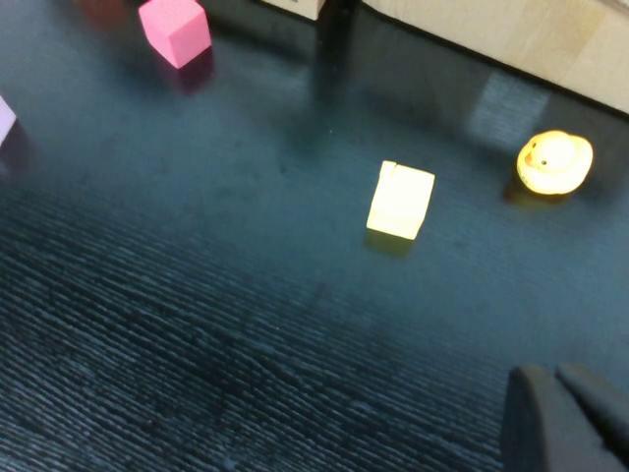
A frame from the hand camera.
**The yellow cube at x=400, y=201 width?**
35 mm

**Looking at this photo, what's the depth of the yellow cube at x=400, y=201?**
388 mm

